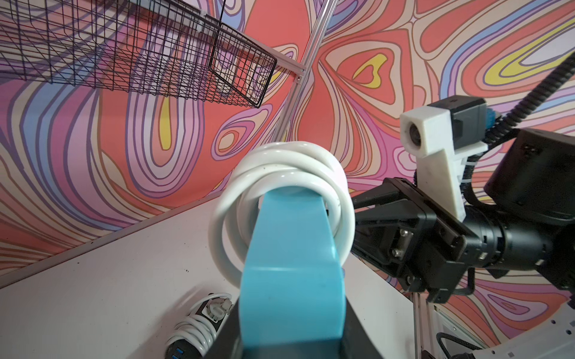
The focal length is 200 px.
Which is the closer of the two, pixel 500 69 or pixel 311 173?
pixel 311 173

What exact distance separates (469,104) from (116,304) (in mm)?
552

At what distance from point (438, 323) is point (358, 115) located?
68.0 centimetres

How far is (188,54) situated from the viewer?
412 mm

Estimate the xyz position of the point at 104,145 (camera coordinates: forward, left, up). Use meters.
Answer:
(0.377, 0.347, 0.055)

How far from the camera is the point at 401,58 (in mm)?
597

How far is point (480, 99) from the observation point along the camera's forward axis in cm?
14.1

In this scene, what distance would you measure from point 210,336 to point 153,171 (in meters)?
0.364

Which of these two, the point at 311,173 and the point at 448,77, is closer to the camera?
the point at 311,173

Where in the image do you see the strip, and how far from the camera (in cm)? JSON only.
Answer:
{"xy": [344, 223], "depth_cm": 10.5}

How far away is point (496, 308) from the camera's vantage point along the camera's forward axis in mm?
612

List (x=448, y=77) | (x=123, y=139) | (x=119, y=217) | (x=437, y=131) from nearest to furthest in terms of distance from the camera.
(x=437, y=131)
(x=123, y=139)
(x=119, y=217)
(x=448, y=77)

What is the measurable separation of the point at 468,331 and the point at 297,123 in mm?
894

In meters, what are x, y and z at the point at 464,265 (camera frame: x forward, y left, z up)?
(0.152, -0.133, -0.063)

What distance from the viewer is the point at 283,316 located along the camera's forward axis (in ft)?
0.191

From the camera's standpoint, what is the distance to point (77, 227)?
1.339 ft

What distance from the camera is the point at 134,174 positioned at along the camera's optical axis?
45.3 centimetres

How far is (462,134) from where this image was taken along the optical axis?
14.8 cm
